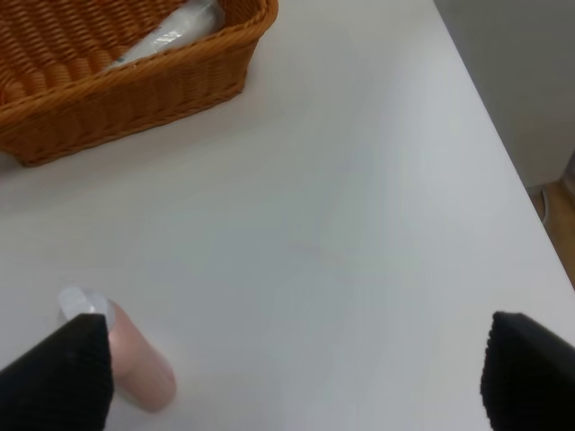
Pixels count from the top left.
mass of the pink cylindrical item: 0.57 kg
Please tell me the depth of the basket located at (136,99) as seen from the camera. Reply in plain English.
=> Approximately 453 mm.
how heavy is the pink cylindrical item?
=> 0.57 kg
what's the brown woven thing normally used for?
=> holding or storing items
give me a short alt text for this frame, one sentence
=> A brown woven basket and a pink cylindrical item with a whitish top sit on a white table, with dark gripper fingers at the bottom corners.
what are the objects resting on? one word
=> table
